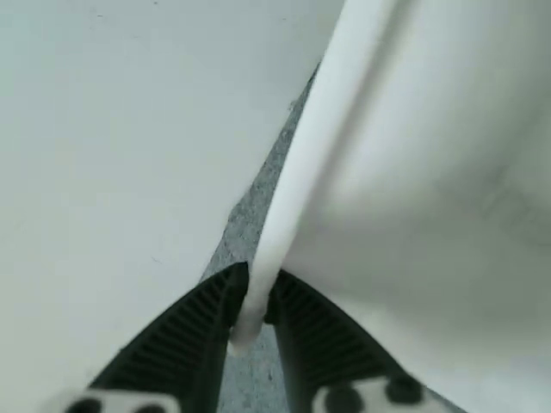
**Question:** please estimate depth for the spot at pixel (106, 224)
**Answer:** 31.1 centimetres

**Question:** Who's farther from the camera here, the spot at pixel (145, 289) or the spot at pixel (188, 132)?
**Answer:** the spot at pixel (145, 289)

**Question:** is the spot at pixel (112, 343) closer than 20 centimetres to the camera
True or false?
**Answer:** false

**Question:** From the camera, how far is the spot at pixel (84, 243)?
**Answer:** 31.2 centimetres

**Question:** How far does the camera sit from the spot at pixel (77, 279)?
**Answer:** 32.7 centimetres

